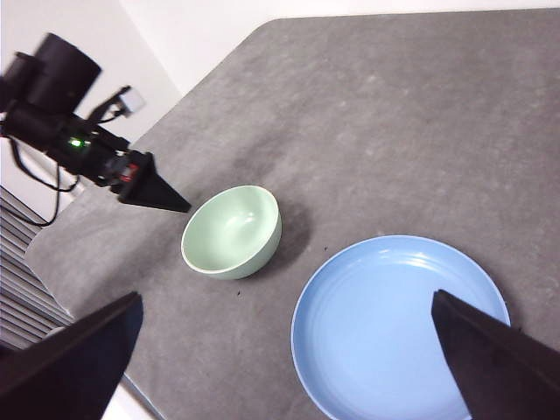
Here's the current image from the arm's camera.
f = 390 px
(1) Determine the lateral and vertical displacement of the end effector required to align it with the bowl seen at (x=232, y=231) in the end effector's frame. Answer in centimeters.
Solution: Move the gripper 7.8 centimeters left and 16.1 centimeters down.
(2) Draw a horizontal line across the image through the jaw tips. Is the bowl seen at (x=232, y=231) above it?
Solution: Yes.
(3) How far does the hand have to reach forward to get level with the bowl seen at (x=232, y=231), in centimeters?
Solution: Something like 40.7 centimeters.
